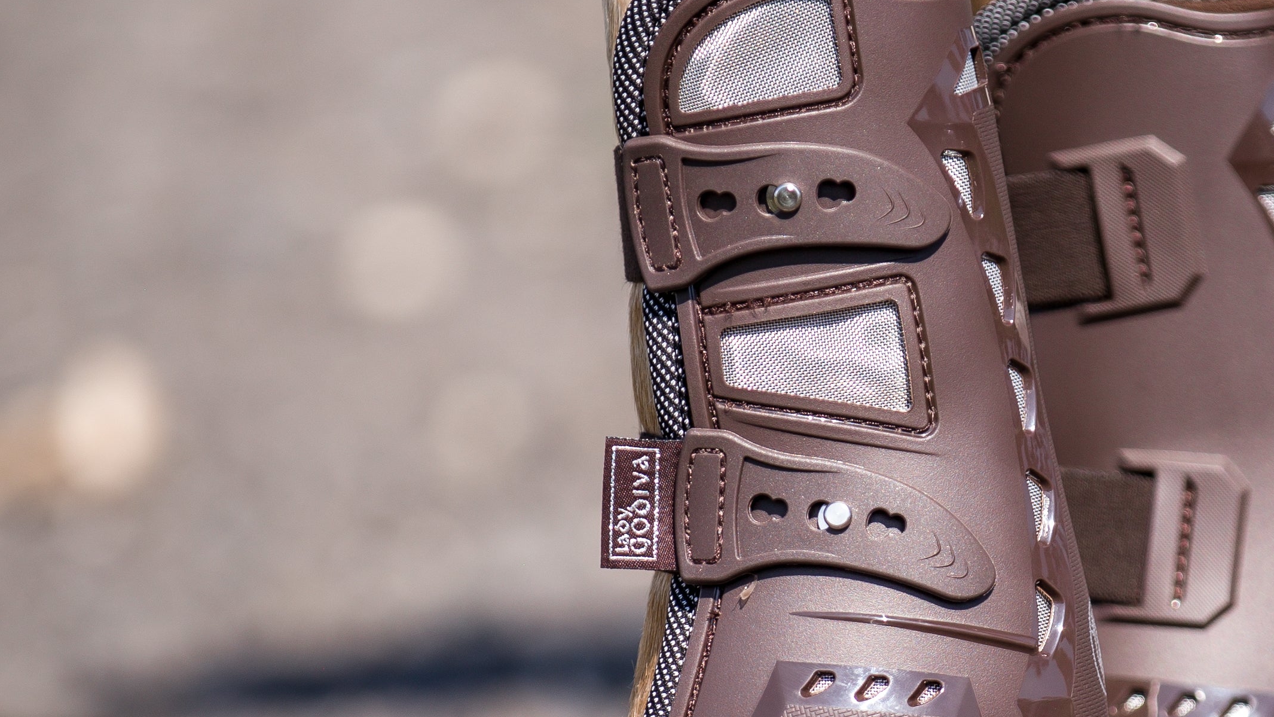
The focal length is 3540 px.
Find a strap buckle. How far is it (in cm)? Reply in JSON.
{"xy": [779, 519], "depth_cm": 79.0}
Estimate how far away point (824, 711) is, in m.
0.785
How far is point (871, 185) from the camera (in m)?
0.789
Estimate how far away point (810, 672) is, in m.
0.787
